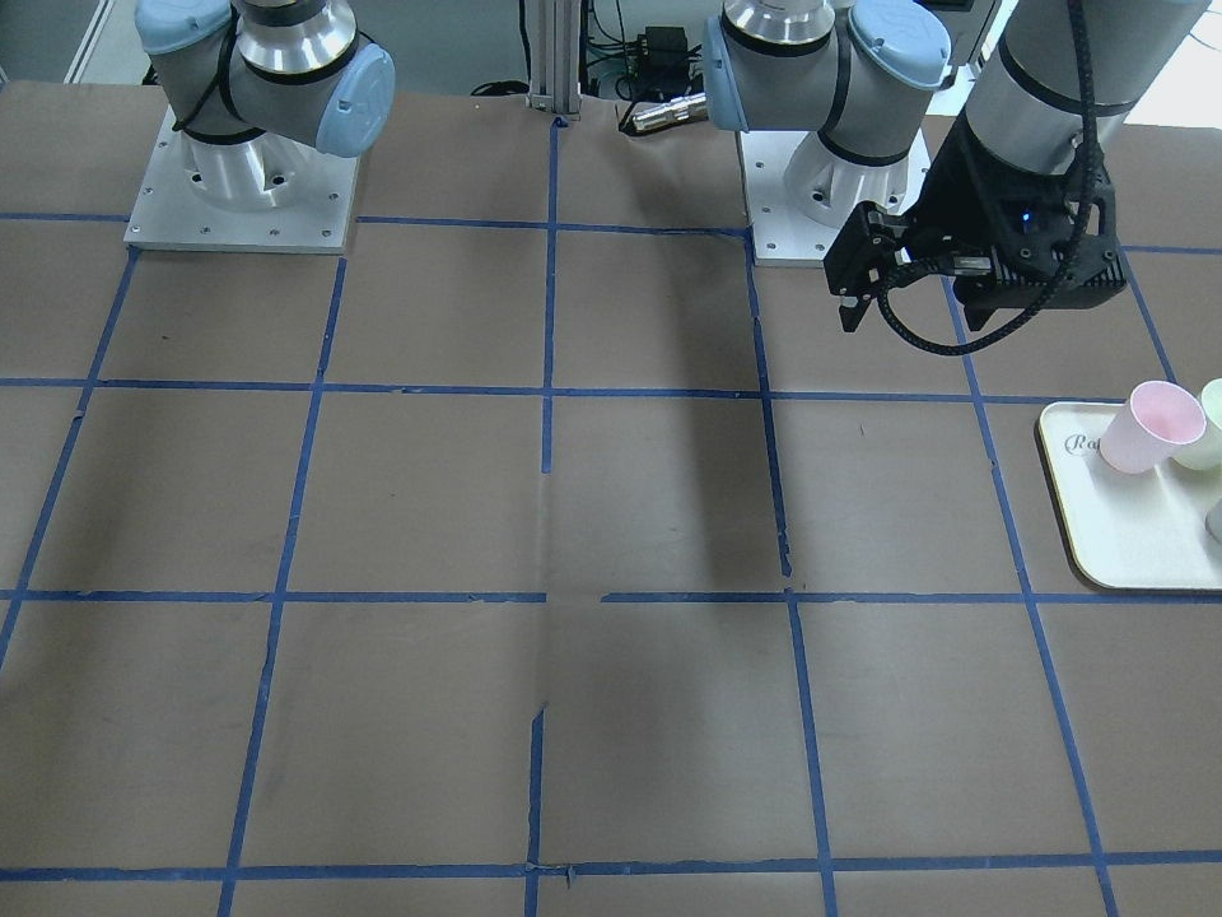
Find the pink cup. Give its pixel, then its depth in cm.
(1158, 418), 93.4 cm
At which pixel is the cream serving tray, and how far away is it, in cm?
(1144, 531), 91.5 cm
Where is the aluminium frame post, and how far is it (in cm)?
(555, 26), 109.0 cm
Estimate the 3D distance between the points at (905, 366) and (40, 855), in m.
0.950
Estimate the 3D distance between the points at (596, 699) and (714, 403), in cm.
35.4
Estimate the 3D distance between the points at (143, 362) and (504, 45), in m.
1.669
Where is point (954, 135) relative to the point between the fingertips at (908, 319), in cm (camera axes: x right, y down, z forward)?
-2.2, -7.6, -14.2
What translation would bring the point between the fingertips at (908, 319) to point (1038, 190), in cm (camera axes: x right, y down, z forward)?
1.7, -4.2, -15.7
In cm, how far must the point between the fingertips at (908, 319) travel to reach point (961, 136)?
16.6
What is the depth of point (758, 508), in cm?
91.1
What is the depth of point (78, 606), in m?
0.829
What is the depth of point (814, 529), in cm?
90.4
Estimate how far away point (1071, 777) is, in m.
0.795
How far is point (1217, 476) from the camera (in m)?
0.952
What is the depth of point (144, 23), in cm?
89.0
